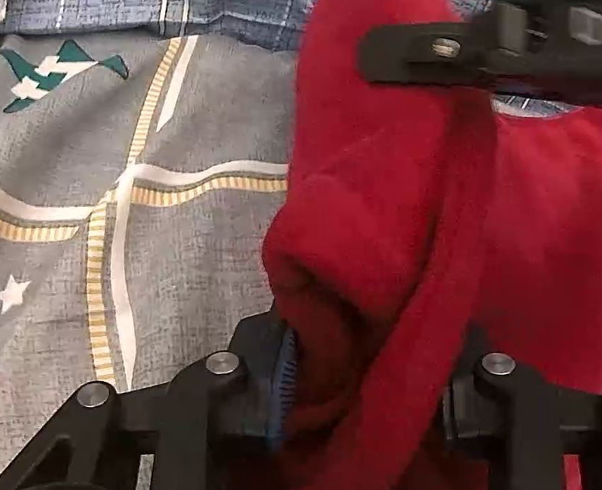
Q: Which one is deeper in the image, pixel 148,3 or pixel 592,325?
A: Pixel 148,3
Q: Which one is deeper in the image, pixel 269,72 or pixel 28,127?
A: Pixel 269,72
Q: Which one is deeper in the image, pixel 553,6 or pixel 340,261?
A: Pixel 340,261
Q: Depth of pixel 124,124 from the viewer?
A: 7.2 inches
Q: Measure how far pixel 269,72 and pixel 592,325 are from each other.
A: 8.7 inches
